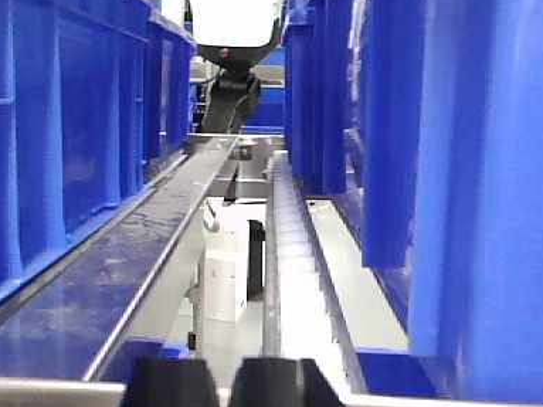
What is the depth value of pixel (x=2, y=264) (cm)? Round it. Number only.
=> 28
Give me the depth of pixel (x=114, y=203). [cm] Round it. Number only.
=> 49
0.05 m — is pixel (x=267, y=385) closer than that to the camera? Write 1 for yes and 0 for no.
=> 0
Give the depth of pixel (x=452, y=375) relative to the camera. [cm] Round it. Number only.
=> 21
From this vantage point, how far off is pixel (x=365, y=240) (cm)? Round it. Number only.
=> 34
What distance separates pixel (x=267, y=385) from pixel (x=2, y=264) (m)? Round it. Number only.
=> 0.21
